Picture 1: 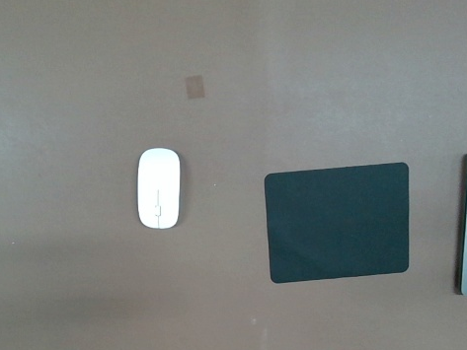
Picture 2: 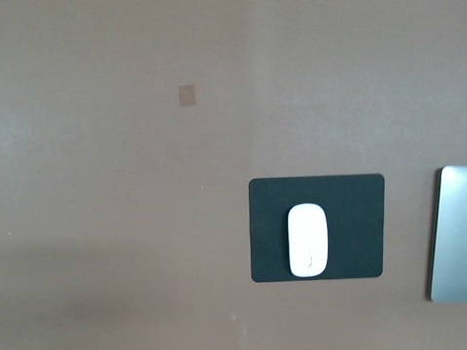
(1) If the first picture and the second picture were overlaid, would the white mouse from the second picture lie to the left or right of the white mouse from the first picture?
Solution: right
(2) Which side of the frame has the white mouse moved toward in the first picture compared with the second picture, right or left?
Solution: left
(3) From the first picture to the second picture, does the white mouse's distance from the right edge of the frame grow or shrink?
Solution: shrink
